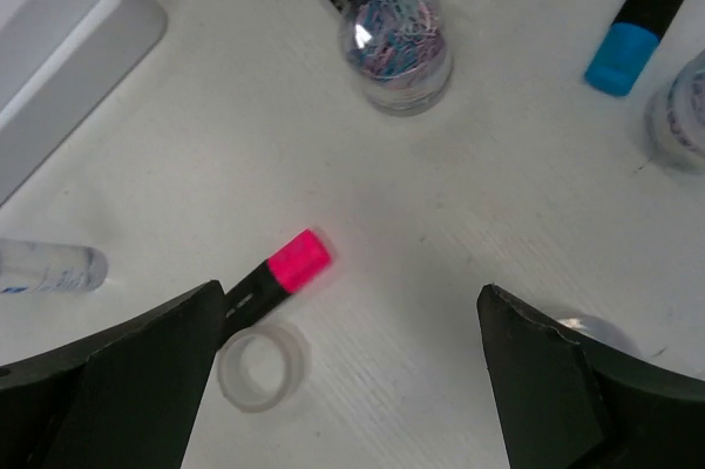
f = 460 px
Of the small bottle at (x=26, y=266) and the pink cap at (x=303, y=259), the one the claw is nearest to is the pink cap.
In this image, the depth of the blue highlighter at (x=644, y=19) is roughly 25.0 cm.
The side offset from the fingertips to the blue highlighter at (x=644, y=19) works out to 15.6 cm to the right.
